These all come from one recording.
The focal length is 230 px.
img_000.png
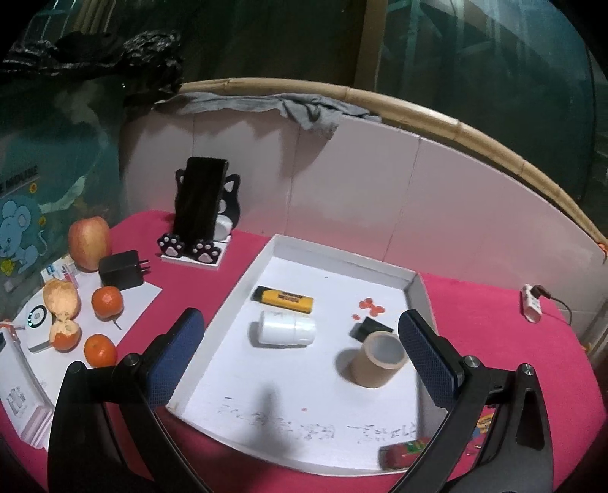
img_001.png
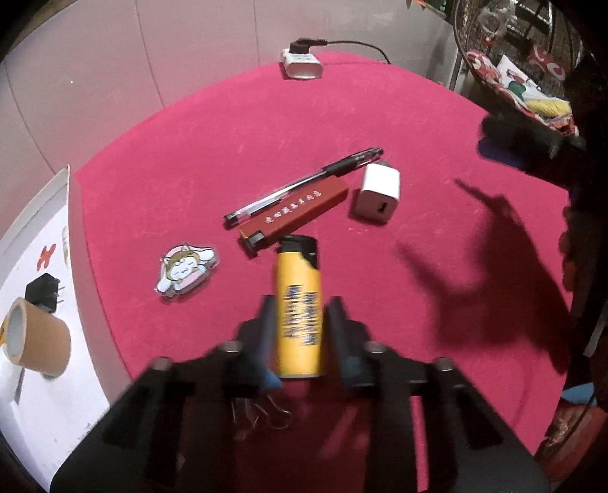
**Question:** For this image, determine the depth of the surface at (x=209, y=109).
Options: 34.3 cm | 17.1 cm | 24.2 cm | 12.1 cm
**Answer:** 24.2 cm

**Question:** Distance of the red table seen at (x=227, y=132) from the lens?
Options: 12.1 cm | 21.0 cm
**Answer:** 21.0 cm

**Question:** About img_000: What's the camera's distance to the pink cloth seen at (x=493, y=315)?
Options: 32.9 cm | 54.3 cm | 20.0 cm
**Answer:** 32.9 cm

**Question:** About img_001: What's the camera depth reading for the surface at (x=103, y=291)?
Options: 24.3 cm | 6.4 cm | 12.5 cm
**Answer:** 12.5 cm

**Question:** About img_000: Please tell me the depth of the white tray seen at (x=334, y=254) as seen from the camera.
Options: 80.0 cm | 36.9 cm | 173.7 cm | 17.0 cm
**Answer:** 36.9 cm

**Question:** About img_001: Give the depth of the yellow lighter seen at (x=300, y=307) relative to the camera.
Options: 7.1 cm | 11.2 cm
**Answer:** 11.2 cm

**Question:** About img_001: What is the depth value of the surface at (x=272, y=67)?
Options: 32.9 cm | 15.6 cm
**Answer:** 32.9 cm

